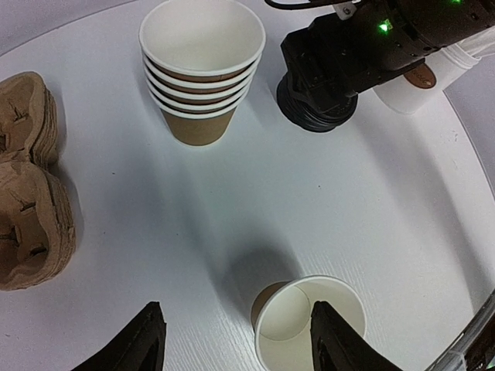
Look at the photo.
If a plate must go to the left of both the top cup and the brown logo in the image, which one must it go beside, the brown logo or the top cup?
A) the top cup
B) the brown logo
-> A) the top cup
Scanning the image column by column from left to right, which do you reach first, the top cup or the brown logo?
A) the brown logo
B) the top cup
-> B) the top cup
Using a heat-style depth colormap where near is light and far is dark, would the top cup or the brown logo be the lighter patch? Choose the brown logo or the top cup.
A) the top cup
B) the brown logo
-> A) the top cup
